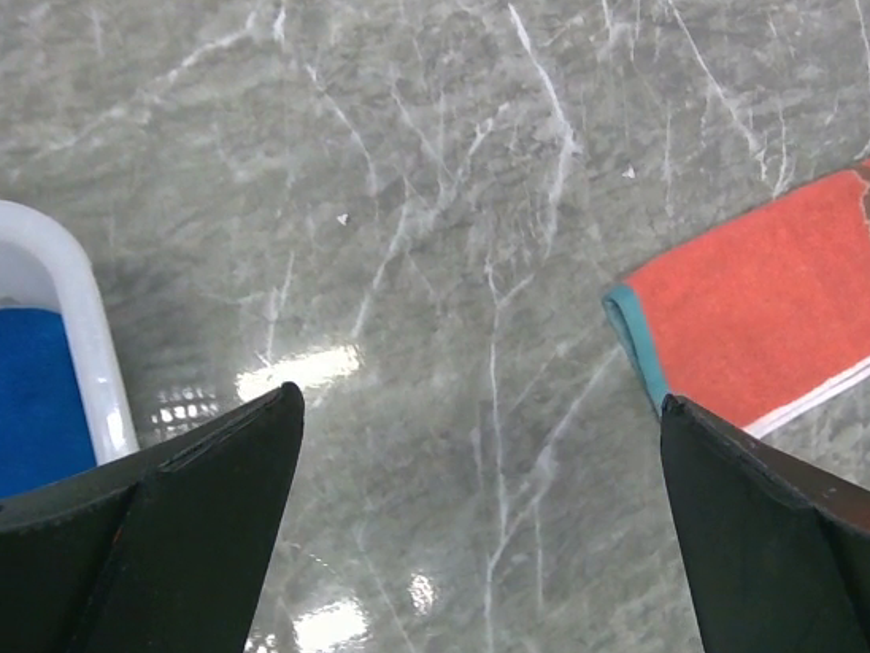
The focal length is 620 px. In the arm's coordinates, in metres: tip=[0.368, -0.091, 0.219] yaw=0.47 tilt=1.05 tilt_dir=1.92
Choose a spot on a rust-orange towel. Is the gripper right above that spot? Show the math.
Rust-orange towel: pixel (777, 310)
Where the gripper would land: (418, 419)
Error right in the image ≈ 0.223 m
Error up in the image ≈ 0.072 m
Image right, in the arm's axes = (cos(yaw), sin(yaw)) = (cos(0.47), sin(0.47)) = (0.892, 0.453)
Image up, in the arm's axes = (-sin(yaw), cos(yaw)) = (-0.453, 0.892)
Move = error right · image right + error up · image up = 0.223 · (0.892, 0.453) + 0.072 · (-0.453, 0.892) = (0.166, 0.165) m
Goal = tip + move = (0.368, -0.091) + (0.166, 0.165) = (0.534, 0.074) m
Length of the move = √(0.166² + 0.165²) = 0.234 m
Lined up (within 0.02 m)? 0.234 ≥ 0.02, so no
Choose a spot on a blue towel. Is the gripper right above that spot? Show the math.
Blue towel: pixel (46, 447)
Where the gripper would land: (418, 419)
Error right in the image ≈ -0.158 m
Error up in the image ≈ -0.015 m
Image right, in the arm's axes = (cos(yaw), sin(yaw)) = (cos(0.47), sin(0.47)) = (0.892, 0.453)
Image up, in the arm's axes = (-sin(yaw), cos(yaw)) = (-0.453, 0.892)
Move = error right · image right + error up · image up = -0.158 · (0.892, 0.453) + (-0.015) · (-0.453, 0.892) = (-0.134, -0.085) m
Goal = tip + move = (0.368, -0.091) + (-0.134, -0.085) = (0.234, -0.176) m
Length of the move = √((-0.134)² + (-0.085)²) = 0.159 m
Lined up (within 0.02 m)? 0.159 ≥ 0.02, so no
